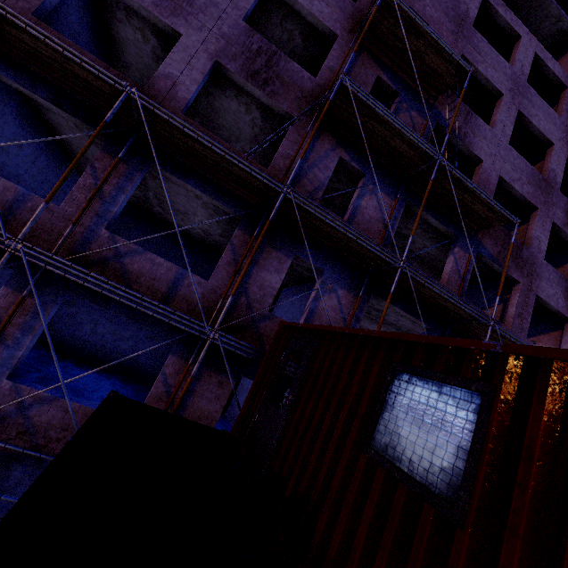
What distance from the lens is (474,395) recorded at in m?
2.10

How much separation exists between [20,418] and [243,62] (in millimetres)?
11382

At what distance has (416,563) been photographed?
1.91 meters

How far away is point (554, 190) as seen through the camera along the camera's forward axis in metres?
14.2

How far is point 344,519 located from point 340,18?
14.4m

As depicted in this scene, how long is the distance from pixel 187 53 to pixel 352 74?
5.83m

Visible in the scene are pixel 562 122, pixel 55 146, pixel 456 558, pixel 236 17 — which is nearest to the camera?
pixel 456 558

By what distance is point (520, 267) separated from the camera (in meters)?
12.8

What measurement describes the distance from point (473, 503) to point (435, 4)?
59.2 feet

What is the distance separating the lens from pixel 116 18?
948cm

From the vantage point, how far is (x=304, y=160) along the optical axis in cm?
949

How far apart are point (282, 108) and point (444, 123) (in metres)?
7.30

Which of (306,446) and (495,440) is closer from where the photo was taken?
(495,440)

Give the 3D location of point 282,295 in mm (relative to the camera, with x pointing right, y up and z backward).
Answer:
(-107, -682, -16829)

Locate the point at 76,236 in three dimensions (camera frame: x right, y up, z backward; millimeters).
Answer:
(-5166, 1175, -7083)

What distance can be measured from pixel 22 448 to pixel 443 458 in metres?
8.56

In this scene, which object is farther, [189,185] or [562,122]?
[562,122]

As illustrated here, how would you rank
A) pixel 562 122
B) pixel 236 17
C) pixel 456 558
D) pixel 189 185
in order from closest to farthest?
pixel 456 558, pixel 189 185, pixel 236 17, pixel 562 122

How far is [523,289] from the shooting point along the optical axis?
12.7 meters

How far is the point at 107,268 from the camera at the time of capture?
725cm

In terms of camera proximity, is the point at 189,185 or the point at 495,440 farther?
the point at 189,185

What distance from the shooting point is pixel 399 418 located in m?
2.58

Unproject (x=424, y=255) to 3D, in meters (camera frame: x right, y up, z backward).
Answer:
(7.35, 1.49, -14.90)
